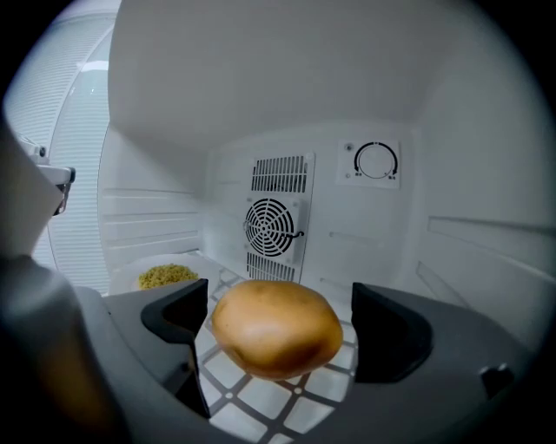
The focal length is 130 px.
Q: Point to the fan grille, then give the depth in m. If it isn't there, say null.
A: [273, 228], 0.169m
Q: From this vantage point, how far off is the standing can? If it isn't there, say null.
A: null
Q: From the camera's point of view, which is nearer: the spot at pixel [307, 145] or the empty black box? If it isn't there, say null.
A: null
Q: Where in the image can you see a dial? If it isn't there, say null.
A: [377, 161]
